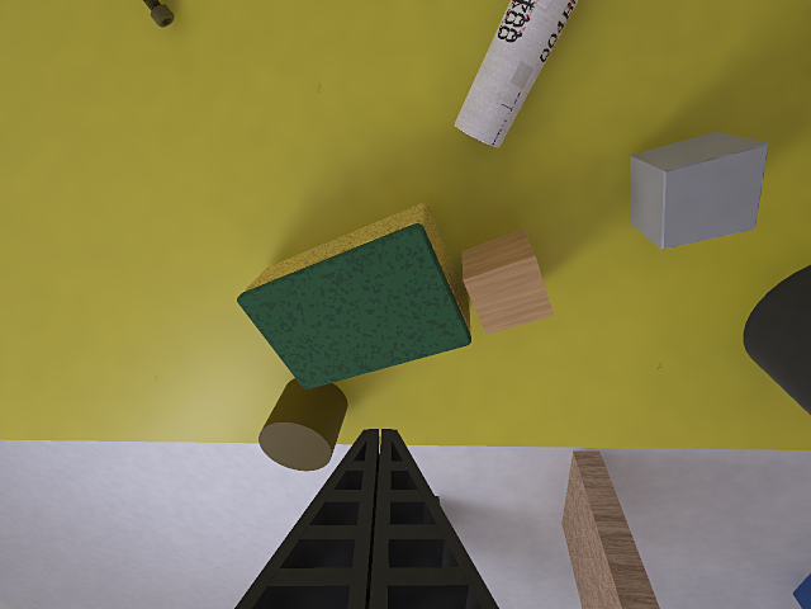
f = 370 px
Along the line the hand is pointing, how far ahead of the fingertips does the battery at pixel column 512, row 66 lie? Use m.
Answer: Close to 0.060m.
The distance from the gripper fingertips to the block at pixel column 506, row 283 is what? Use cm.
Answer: About 8.7cm straight-line.
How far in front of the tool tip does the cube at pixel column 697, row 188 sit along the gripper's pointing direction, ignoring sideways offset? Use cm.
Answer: The cube at pixel column 697, row 188 is 4.6cm ahead.
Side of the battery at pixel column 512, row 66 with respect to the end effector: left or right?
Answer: Should be right.
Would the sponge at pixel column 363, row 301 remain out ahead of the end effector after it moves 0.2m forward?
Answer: Nope.
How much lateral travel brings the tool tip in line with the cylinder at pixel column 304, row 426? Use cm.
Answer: 5.1cm to the left, approximately.
